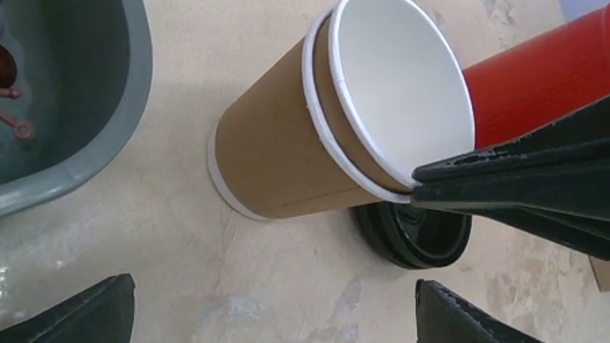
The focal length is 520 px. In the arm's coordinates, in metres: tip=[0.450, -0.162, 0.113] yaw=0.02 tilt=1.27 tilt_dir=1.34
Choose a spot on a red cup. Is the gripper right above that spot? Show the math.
Red cup: pixel (534, 55)
Where the gripper would land: (131, 325)
Offset right in the picture ~ 0.233 m
Offset up in the picture ~ 0.193 m
Picture right, in the arm's axes = (cos(yaw), sin(yaw)) = (cos(0.02), sin(0.02)) = (1.000, 0.020)
Picture up, in the arm's axes = (-sin(yaw), cos(yaw)) = (-0.020, 1.000)
Move = offset right * picture right + offset up * picture up = 0.233 * (1.000, 0.020) + 0.193 * (-0.020, 1.000) = (0.229, 0.198) m
Goal = tip + move = (0.450, -0.162) + (0.229, 0.198) = (0.679, 0.036) m
Distance to move = sqrt(0.229**2 + 0.198**2) = 0.303 m
Lined up (within 0.02 m)? 0.303 >= 0.02, so no
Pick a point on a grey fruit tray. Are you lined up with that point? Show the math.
Grey fruit tray: pixel (119, 55)
Where the gripper would land: (131, 325)
Offset right in the picture ~ -0.039 m
Offset up in the picture ~ 0.083 m
Picture right, in the arm's axes = (cos(yaw), sin(yaw)) = (cos(0.02), sin(0.02)) = (1.000, 0.020)
Picture up, in the arm's axes = (-sin(yaw), cos(yaw)) = (-0.020, 1.000)
Move = offset right * picture right + offset up * picture up = -0.039 * (1.000, 0.020) + 0.083 * (-0.020, 1.000) = (-0.041, 0.082) m
Goal = tip + move = (0.450, -0.162) + (-0.041, 0.082) = (0.409, -0.080) m
Distance to move = sqrt((-0.041)**2 + 0.082**2) = 0.092 m
Lined up (within 0.02 m)? 0.092 >= 0.02, so no
